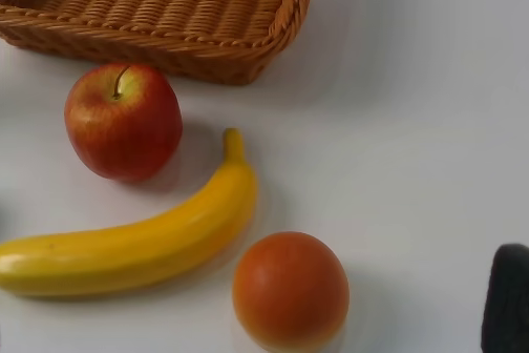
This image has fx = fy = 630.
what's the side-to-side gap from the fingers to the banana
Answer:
Left by 5.1 centimeters.
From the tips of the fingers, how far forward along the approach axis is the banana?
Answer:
~21.3 centimeters.
